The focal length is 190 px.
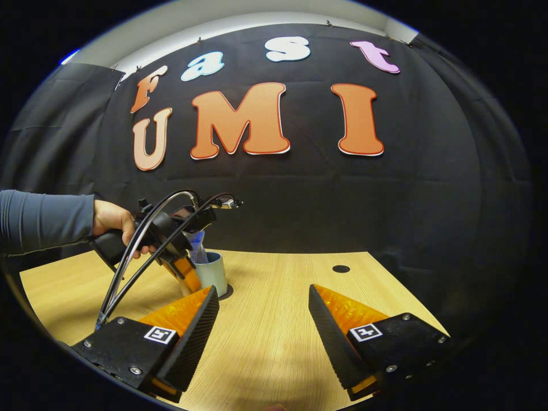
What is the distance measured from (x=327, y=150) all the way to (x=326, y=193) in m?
0.153

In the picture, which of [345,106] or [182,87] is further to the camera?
[182,87]

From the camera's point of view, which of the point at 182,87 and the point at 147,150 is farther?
the point at 147,150

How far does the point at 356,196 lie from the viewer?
1.800 ft

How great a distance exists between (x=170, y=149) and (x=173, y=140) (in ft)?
0.137

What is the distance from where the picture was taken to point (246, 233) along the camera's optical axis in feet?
2.127

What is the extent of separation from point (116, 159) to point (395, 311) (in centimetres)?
126.5

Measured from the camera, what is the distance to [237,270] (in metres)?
0.505

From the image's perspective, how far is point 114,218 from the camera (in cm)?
20.9

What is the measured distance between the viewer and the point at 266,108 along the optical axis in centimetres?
51.7

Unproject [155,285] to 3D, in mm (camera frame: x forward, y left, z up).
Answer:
(380, 321, -248)

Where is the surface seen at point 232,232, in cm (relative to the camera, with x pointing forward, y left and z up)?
(65.5, 15.4, -11.3)

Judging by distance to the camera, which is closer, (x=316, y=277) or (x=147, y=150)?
(x=316, y=277)

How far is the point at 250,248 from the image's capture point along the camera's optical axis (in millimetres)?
661

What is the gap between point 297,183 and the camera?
1.873ft

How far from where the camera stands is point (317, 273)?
0.480 m

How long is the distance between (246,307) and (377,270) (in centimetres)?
39.8

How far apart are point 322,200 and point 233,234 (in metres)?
0.345

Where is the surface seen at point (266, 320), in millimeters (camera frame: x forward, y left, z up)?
(288, 10, -251)

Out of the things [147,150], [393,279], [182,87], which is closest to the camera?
[393,279]

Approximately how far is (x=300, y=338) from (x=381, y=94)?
2.625 feet

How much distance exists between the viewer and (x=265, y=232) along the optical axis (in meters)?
0.635

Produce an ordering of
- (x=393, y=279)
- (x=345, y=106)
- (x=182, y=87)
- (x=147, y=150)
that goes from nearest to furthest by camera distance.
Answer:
(x=393, y=279) < (x=345, y=106) < (x=182, y=87) < (x=147, y=150)
